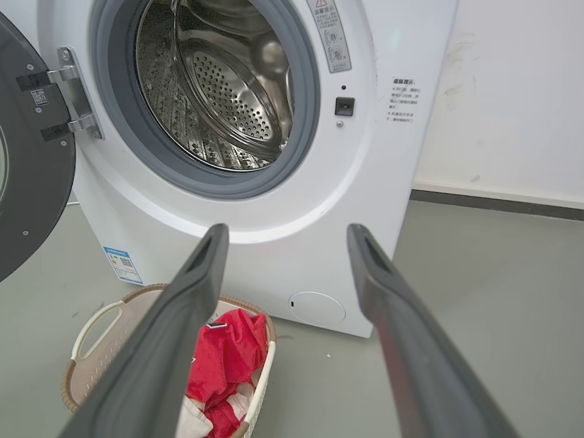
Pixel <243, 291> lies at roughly 61.7 cm from the camera.
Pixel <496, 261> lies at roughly 81.6 cm from the camera.
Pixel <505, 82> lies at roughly 79.5 cm from the camera.
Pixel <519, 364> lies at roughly 59.5 cm from the camera.
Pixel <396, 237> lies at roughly 44.1 cm from the camera.
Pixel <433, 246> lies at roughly 86.9 cm from the camera.
